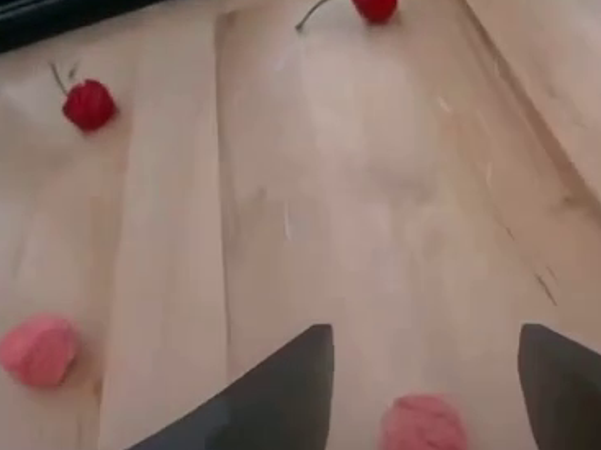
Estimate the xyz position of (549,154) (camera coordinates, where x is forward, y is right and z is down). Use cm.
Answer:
(19.4, 9.6, -2.7)

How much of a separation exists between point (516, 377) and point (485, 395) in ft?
0.035

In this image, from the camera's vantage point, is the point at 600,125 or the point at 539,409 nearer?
the point at 539,409

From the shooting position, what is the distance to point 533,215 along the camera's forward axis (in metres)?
0.180

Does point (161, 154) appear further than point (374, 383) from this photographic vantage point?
Yes

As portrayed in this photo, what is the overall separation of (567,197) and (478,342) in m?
0.066

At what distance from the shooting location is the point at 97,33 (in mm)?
378

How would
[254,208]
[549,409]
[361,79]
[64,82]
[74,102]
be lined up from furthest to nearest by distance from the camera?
[64,82]
[74,102]
[361,79]
[254,208]
[549,409]

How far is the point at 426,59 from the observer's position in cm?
25.4

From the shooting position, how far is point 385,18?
282 mm

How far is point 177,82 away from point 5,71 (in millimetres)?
144

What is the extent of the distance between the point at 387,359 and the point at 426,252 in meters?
0.042

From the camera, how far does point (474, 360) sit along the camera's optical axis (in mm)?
154

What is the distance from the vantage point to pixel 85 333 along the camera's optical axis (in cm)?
21.3

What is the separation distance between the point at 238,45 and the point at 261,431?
28.3cm

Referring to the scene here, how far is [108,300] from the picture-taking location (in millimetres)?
221

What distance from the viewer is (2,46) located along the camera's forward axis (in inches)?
15.51

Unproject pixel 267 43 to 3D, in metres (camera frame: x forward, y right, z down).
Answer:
(0.307, -0.016, -0.101)

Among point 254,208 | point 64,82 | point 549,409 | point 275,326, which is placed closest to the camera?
point 549,409

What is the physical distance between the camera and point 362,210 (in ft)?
0.679

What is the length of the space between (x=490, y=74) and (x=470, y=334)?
13.0 cm

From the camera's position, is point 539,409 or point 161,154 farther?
point 161,154

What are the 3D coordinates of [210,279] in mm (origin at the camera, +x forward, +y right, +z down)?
(210, -33, 21)
